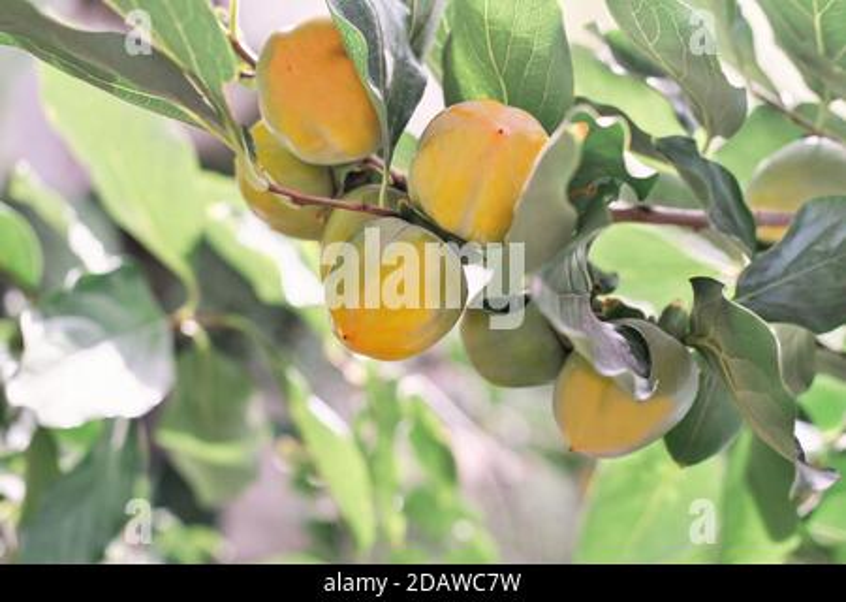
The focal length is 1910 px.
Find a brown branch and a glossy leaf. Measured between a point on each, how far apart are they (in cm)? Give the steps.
Brown branch: at (690, 217), depth ≈ 92.5 cm
Glossy leaf: at (745, 364), depth ≈ 80.3 cm
Gap in the image plane ≈ 6.7 cm
Depth gap = 92.5 − 80.3 = 12.2 cm
Total distance = √(gap in the image plane² + depth gap²) = √(6.7² + 12.2²) = 13.9 cm
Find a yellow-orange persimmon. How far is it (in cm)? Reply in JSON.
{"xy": [316, 96], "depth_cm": 81.1}
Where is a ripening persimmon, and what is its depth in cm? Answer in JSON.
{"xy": [395, 290], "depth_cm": 79.1}
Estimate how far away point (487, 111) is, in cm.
80.0
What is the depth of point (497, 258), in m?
0.780
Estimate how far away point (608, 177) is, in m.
0.809
